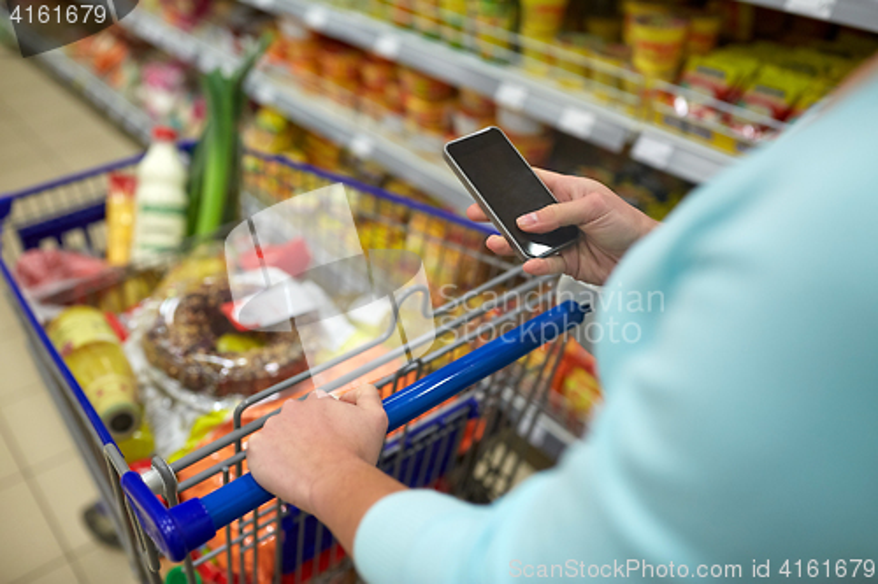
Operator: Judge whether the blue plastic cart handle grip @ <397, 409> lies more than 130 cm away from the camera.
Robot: no
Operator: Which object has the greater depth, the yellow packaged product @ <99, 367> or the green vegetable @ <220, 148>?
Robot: green vegetable
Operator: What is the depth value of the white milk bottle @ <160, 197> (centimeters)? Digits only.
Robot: 138.3
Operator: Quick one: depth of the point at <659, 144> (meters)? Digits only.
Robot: 1.267
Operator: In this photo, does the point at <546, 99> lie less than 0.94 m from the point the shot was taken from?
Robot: no
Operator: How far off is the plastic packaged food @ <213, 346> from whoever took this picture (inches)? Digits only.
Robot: 40.9
